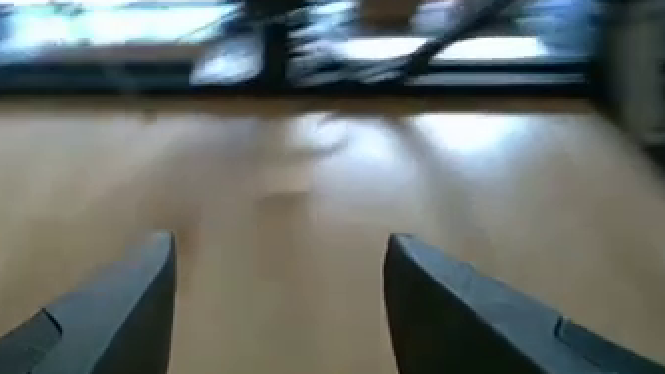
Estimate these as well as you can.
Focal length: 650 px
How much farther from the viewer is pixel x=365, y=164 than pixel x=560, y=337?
56.3 centimetres
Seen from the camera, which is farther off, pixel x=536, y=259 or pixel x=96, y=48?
pixel x=96, y=48
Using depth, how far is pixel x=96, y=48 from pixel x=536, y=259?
58.0 centimetres
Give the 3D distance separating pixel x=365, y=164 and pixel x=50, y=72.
40.0 centimetres
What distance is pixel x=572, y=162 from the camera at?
66.7 centimetres
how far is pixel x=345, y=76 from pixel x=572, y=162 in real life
25.2 centimetres
